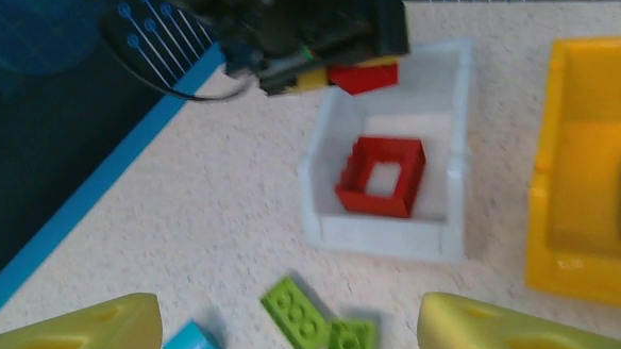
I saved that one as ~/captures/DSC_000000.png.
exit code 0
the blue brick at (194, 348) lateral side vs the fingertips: left
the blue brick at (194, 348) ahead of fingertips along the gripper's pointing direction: 0.155 metres
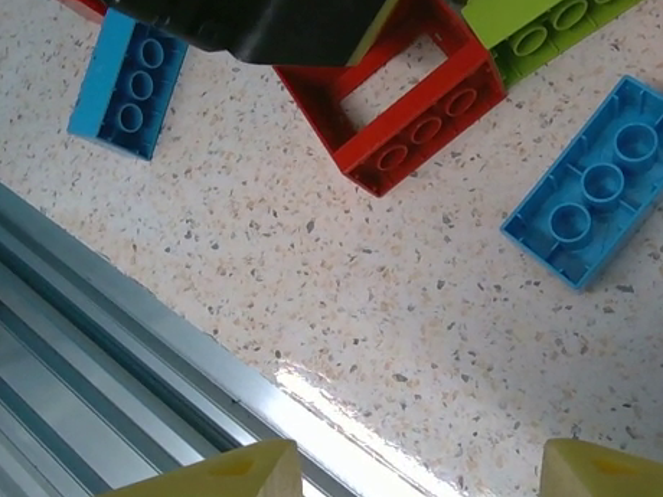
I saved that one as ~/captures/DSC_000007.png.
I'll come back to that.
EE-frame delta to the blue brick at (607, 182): right 0.061 metres, then up 0.014 metres, then forward 0.106 metres
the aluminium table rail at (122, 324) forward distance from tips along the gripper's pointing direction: 0.155 metres
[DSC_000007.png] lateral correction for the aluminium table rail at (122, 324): left
